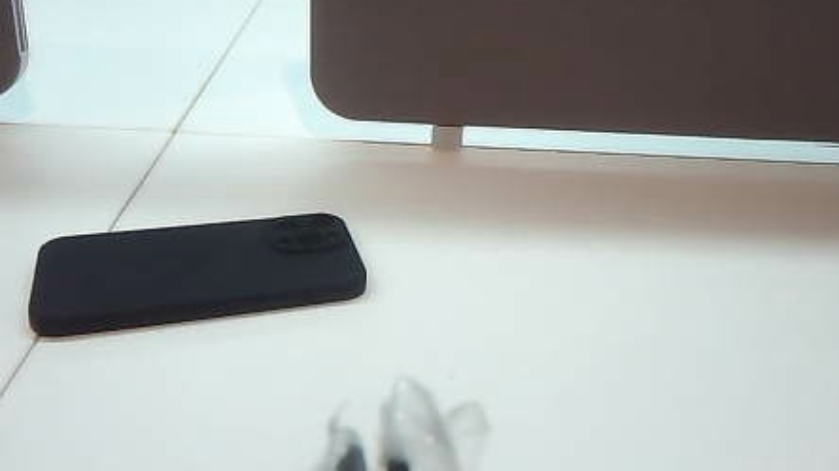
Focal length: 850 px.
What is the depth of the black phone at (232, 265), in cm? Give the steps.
Physical span ≈ 15.9 cm
Edges: (33, 290), (355, 251)
Span in pixels = √((355 - 33)² + (290 - 251)²) = 324 px
Distance = focal length · physical span / span in pixels = 850 · 15.9 / 324 = 41.7 cm
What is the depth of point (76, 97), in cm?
68.1
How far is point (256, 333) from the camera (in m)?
0.41
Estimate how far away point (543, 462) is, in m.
0.35
